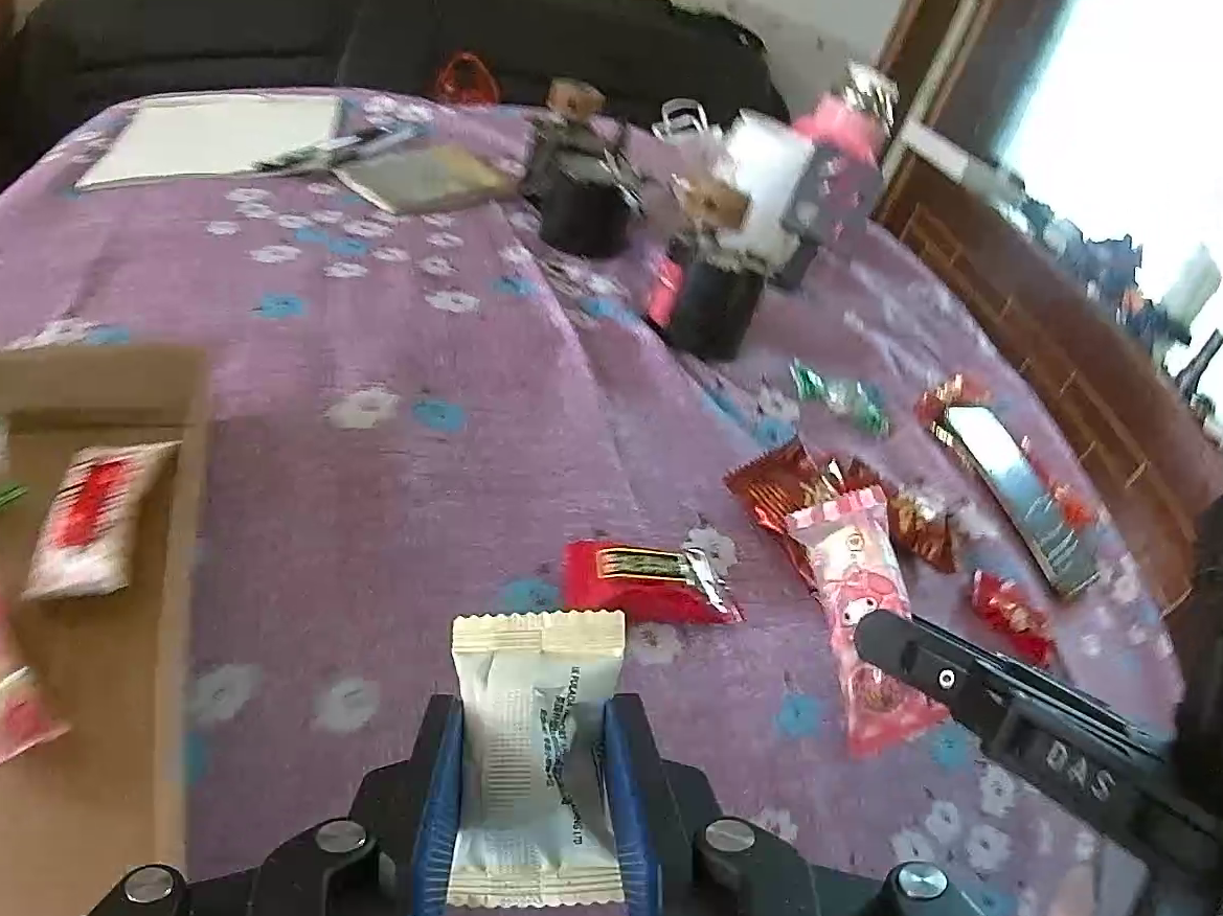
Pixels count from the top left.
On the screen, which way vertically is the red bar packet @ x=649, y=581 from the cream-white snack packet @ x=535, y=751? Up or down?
Up
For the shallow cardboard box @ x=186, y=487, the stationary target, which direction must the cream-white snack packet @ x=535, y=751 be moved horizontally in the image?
Left
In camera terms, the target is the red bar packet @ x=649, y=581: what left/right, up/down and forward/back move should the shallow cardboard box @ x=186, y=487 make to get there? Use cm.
14.2 cm right, 2.9 cm down, 5.0 cm forward
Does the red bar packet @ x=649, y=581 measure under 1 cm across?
Nope
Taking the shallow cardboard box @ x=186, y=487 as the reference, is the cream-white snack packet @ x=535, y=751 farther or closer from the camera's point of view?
Closer
